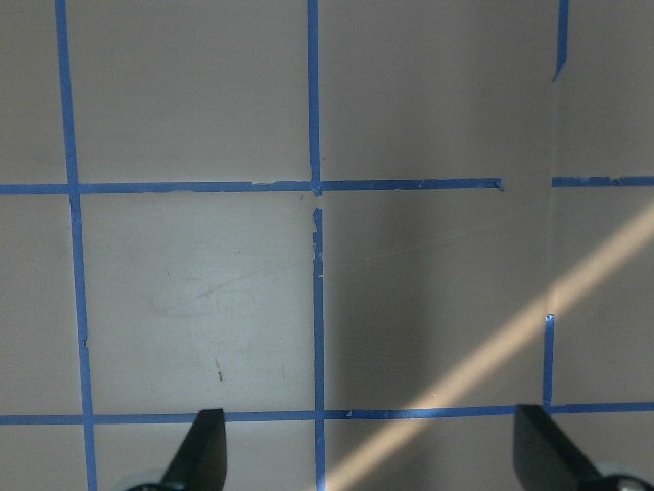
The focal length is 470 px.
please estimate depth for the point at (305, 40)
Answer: 18.0 inches
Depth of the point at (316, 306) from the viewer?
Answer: 19.1 inches
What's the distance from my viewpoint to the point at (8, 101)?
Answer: 18.0 inches
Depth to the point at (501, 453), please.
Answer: 20.0 inches
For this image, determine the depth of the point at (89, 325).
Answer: 19.0 inches
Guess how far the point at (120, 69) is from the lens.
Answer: 17.9 inches
